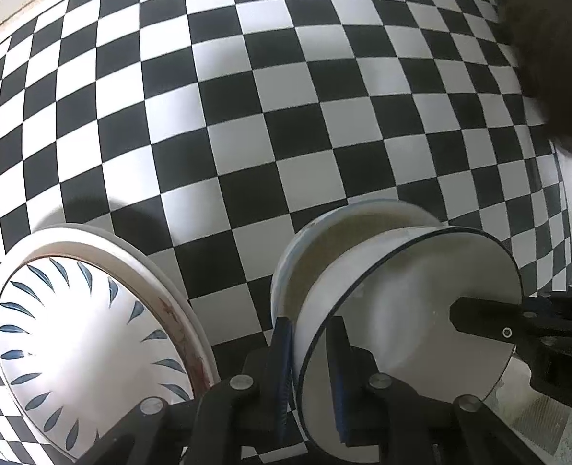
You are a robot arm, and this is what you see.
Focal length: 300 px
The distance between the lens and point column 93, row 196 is 0.193 m.
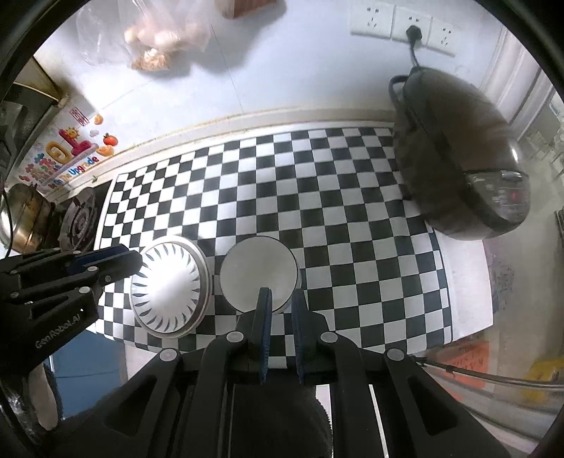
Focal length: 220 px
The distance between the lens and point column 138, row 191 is 0.532 m.
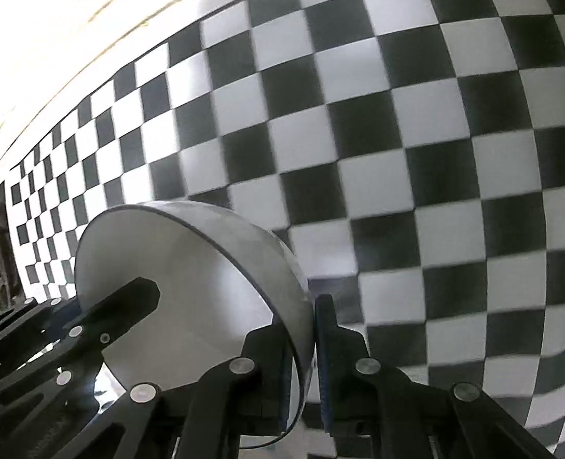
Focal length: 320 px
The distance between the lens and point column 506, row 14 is 0.146 m.
